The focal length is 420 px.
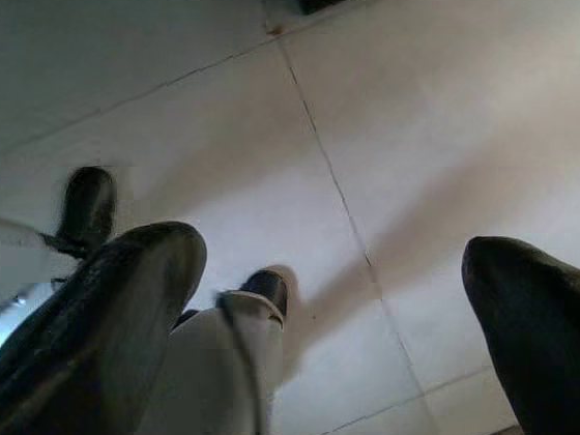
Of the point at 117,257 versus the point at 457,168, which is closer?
the point at 117,257

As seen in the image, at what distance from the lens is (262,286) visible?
0.556 metres

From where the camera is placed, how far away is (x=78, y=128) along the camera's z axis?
1.895 feet

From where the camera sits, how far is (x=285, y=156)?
58.0cm

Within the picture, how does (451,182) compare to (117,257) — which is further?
(451,182)

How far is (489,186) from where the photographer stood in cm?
57.1

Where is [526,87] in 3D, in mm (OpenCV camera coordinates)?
(333, -183, 576)

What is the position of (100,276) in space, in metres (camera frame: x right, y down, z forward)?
(-0.031, 0.009, 0.068)

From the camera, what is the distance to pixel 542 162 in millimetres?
575

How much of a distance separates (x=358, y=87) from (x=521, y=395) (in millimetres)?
536

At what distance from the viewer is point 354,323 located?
594mm

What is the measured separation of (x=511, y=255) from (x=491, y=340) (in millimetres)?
20

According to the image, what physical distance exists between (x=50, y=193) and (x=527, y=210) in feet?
2.174

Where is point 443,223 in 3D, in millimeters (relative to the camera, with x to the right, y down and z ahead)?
(215, 8, 579)

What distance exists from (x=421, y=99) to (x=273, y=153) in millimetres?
215

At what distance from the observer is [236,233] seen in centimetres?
59.2

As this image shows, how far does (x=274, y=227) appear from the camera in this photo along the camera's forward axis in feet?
1.938

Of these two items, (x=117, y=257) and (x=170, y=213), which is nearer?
(x=117, y=257)

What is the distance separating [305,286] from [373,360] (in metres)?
0.143

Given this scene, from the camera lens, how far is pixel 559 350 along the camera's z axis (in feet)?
0.219

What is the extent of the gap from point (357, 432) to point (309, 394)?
87 mm
